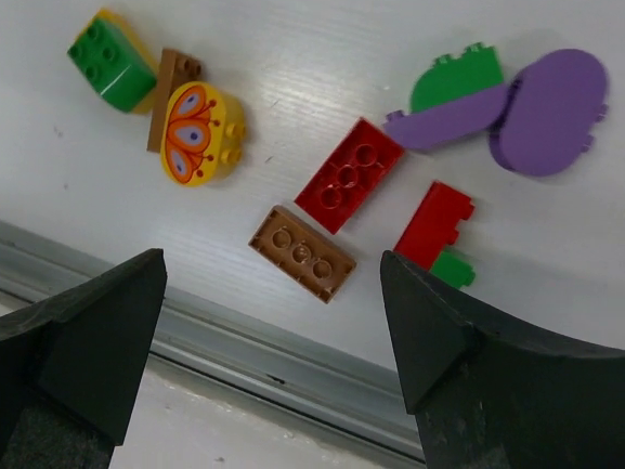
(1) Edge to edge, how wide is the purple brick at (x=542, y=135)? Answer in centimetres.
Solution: 4 centimeters
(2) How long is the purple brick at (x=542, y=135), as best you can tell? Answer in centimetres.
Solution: 6 centimeters
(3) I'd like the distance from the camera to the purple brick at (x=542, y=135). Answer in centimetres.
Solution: 21 centimeters
